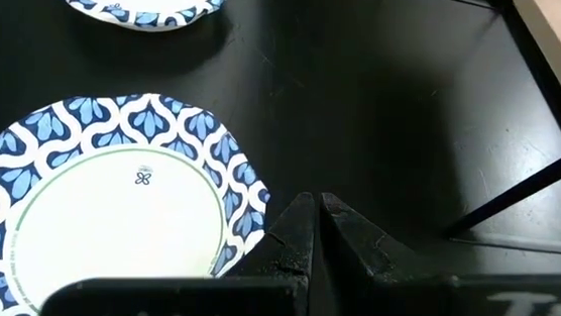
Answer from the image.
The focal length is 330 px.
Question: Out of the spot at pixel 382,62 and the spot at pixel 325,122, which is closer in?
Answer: That would be the spot at pixel 325,122.

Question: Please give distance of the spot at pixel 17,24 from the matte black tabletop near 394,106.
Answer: approx 14.8 inches

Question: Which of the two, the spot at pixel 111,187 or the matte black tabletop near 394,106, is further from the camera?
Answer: The matte black tabletop near 394,106 is farther.

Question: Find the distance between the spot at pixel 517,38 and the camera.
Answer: 18.7 inches or so.

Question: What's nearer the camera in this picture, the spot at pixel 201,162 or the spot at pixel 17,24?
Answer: I'd say the spot at pixel 201,162.

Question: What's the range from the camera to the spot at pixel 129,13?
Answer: That's 11.3 inches.

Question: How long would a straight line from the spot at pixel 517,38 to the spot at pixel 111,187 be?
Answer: 22.3 inches

